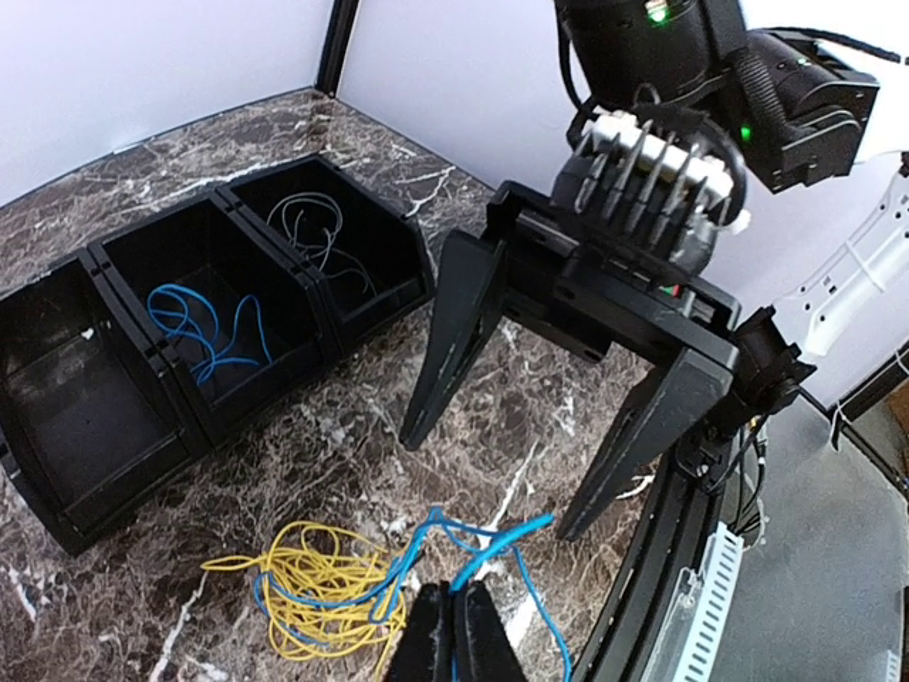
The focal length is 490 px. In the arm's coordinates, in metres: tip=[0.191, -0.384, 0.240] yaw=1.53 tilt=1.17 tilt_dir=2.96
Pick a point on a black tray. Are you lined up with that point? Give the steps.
Black tray: pixel (384, 240)
Going straight down, the gripper lands at: (335, 662)
Offset right in the picture ≈ -0.005 m (as if seen from straight overhead; perspective puts the point's pixel right of the landing spot)
Offset up in the picture ≈ 0.339 m
Picture right, in the arm's axes = (cos(yaw), sin(yaw)) = (cos(1.53), sin(1.53)) = (0.041, 0.999)
Picture up, in the arm's axes = (-sin(yaw), cos(yaw)) = (-0.999, 0.041)
Move = offset right × picture right + offset up × picture up = -0.005 × (0.041, 0.999) + 0.339 × (-0.999, 0.041) = (-0.339, 0.009) m
New position = tip + move = (0.191, -0.384) + (-0.339, 0.009) = (-0.148, -0.375) m
Distance to move = √((-0.339)² + 0.009²) = 0.339 m
Lined up (within 0.02 m)? 0.339 ≥ 0.02, so no
